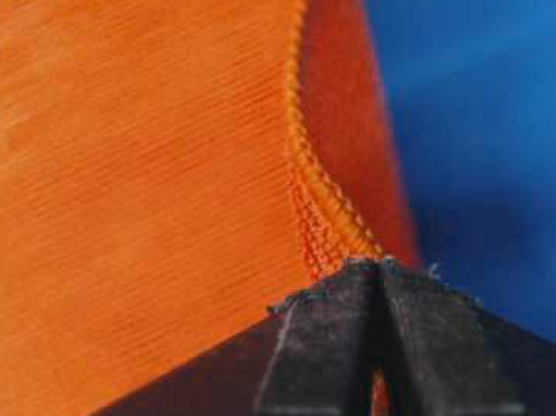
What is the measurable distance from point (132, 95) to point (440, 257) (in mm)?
78

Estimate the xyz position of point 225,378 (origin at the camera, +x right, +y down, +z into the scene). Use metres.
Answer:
(-0.005, 0.016, 0.094)

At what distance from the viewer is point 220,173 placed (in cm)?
22.1

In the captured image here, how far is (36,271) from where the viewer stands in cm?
22.4

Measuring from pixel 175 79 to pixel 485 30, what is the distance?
7.5 centimetres

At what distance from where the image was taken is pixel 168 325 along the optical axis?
0.216 meters

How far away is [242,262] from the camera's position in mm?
215

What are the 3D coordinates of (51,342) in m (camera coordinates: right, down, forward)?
(-0.048, 0.029, 0.220)

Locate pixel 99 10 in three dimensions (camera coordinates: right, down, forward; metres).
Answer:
(-0.040, -0.045, 0.235)

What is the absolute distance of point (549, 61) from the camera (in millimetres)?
235

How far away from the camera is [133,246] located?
22.1 centimetres

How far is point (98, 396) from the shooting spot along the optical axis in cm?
21.5

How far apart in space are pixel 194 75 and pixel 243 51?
1.2 centimetres

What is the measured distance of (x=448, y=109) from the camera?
0.777 feet

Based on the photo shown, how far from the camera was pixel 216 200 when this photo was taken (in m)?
0.220

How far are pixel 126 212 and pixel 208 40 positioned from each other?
0.043 m

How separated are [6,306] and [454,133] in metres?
0.108
